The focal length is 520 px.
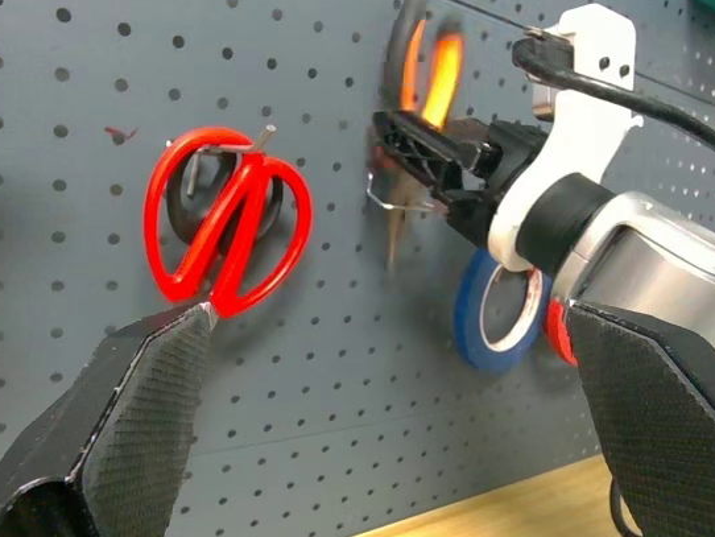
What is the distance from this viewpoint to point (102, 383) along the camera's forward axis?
6.8 centimetres

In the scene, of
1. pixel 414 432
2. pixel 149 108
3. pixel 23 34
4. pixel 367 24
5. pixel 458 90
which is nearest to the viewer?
pixel 23 34

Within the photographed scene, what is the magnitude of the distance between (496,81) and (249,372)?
26.8 cm

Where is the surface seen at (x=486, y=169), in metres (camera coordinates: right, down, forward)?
(0.066, -0.051, 0.272)

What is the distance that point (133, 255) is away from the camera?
27.5cm

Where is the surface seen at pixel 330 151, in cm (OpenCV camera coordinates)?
(-1.7, -7.2, 32.0)

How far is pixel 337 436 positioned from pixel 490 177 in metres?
0.233

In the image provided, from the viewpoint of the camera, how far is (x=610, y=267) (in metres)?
0.222

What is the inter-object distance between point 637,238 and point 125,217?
0.241 metres

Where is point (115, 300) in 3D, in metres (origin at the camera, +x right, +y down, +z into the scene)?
(-0.132, 0.017, 0.277)

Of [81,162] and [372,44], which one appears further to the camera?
[372,44]

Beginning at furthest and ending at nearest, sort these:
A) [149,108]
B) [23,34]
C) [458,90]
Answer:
[458,90] > [149,108] > [23,34]

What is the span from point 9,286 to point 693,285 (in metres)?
0.304

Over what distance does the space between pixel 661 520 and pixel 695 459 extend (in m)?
0.014

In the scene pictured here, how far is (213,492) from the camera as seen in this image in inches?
13.89

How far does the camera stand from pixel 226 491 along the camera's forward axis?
359mm

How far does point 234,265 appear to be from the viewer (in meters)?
0.271

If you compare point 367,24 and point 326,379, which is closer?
point 367,24

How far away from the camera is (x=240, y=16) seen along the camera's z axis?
27.2 centimetres

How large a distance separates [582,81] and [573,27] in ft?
0.127

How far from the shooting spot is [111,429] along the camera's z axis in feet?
0.209

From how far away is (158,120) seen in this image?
0.264 m

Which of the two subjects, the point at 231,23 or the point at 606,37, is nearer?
the point at 606,37
